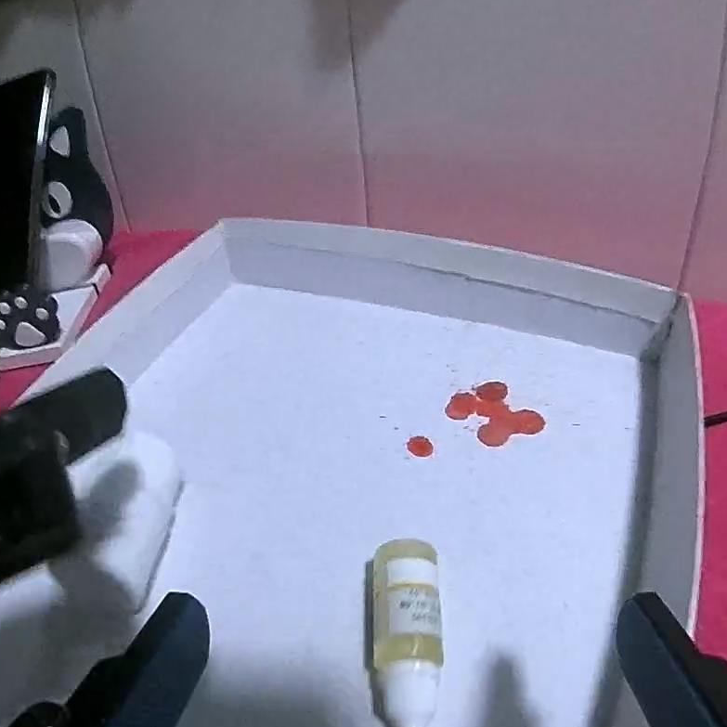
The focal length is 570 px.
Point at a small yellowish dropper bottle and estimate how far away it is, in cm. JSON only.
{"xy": [406, 630], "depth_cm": 15.6}
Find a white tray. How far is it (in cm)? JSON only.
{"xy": [682, 463], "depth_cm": 18.5}
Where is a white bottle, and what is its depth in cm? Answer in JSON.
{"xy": [139, 500], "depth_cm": 17.4}
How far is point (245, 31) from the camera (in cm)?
25.9
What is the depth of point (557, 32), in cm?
22.8
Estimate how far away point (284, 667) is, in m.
0.169
